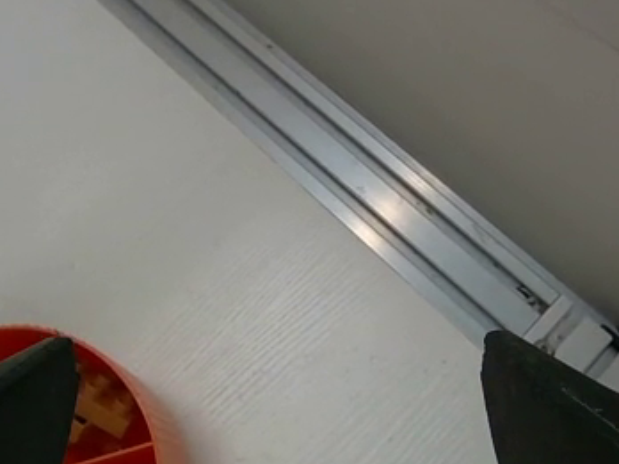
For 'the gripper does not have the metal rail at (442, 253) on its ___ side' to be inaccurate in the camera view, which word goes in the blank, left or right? right
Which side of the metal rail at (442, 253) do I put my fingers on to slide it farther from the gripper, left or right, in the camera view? left
